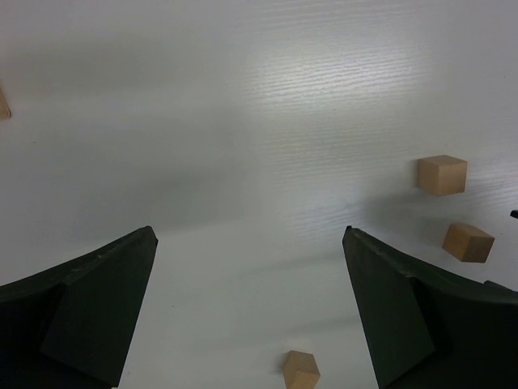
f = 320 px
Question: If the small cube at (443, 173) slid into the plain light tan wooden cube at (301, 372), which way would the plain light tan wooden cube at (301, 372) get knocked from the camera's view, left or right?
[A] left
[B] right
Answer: [A] left

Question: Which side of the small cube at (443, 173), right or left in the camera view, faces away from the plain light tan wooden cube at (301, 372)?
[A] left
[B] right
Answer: [B] right

